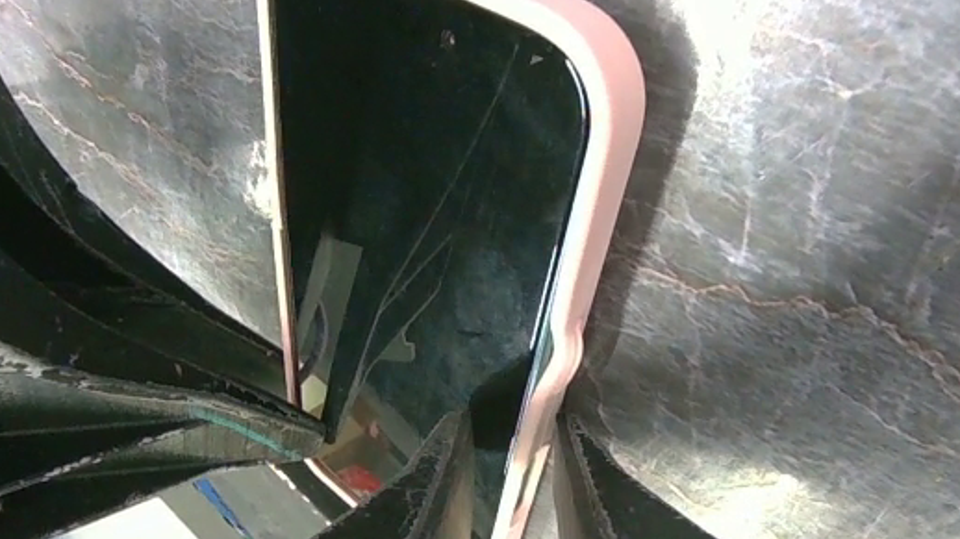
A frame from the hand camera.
Q: Current distance from fingertips to the pink case at <606, 86>? Tell me briefly.
A: approx 7.6 cm
